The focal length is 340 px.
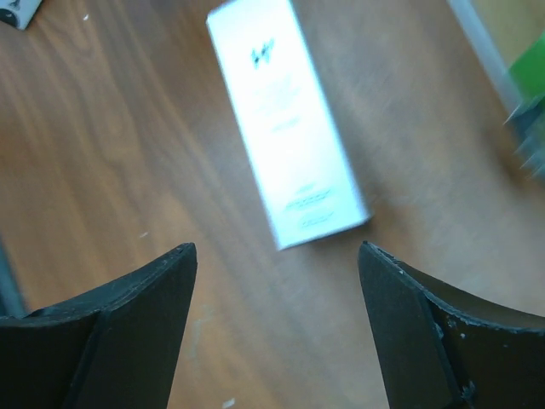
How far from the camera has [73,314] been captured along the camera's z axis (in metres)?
0.07

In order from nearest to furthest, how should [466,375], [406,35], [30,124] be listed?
[466,375] < [406,35] < [30,124]

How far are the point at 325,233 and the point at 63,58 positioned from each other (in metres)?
0.29

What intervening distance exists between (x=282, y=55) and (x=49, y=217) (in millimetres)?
264

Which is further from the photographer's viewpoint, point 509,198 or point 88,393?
point 509,198

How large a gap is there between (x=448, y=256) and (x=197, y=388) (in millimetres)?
216

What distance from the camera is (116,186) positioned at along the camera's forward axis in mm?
289

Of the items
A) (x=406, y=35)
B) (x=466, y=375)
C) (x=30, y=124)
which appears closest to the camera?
(x=466, y=375)

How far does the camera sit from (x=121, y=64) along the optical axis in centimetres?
28.7

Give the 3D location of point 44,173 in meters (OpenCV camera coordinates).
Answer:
(-0.223, -0.035, 0.314)

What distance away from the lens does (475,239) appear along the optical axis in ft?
0.68

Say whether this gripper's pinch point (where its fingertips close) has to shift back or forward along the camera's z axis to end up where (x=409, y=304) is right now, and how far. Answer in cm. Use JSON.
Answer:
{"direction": "back", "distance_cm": 5.7}

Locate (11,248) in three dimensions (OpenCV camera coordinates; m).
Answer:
(-0.266, 0.038, 0.328)

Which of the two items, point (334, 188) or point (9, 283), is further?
point (9, 283)

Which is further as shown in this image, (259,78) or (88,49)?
(88,49)

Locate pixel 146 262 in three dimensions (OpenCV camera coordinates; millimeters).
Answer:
(-111, 44, 281)

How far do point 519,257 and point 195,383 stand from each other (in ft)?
0.82

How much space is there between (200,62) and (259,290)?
0.18 metres

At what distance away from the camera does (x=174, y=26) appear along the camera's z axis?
10.64 inches

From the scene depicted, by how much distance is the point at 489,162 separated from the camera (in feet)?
0.67

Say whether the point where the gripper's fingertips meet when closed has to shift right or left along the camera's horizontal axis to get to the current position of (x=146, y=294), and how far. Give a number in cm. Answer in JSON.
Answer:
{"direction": "left", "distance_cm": 3.6}

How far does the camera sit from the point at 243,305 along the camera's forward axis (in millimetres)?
255

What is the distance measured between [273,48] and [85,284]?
0.847 ft

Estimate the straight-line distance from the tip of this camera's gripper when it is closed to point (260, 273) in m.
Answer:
0.11

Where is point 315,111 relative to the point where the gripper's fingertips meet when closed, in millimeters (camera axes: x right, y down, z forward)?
(23, -77, 52)

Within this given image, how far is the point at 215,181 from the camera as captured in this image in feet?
0.85

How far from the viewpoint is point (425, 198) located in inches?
8.51
